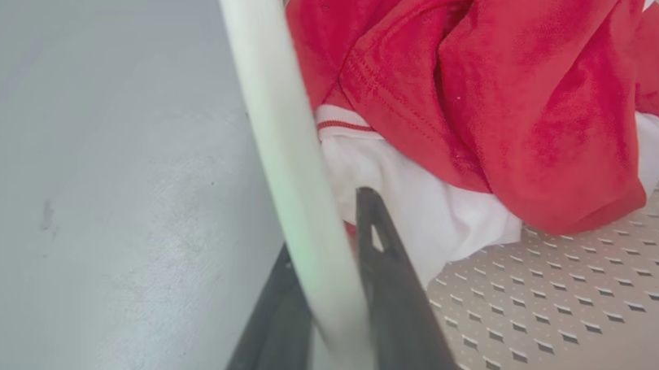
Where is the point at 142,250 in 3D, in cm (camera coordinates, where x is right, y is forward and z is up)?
(-14.3, 31.5, -5.0)

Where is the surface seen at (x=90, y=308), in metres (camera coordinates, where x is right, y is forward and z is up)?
(-0.183, 0.316, -0.095)

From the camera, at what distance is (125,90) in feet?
1.02

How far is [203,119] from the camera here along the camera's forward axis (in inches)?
12.54

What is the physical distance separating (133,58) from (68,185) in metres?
0.11

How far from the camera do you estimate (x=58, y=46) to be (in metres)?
0.30

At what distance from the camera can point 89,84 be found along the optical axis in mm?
309

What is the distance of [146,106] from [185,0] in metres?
0.09

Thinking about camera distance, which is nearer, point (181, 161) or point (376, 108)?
point (376, 108)

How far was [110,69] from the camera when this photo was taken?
31.0 cm

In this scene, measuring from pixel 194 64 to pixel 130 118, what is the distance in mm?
64

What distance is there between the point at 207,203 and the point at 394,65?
183mm

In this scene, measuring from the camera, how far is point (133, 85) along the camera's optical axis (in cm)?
31.3

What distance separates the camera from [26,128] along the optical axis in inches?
11.98

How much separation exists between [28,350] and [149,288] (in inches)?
4.16

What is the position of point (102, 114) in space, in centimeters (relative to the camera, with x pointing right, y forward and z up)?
(-17.3, 31.1, 5.4)

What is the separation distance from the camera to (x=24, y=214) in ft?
1.01

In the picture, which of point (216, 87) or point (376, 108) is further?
point (216, 87)

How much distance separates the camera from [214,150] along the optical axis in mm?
319
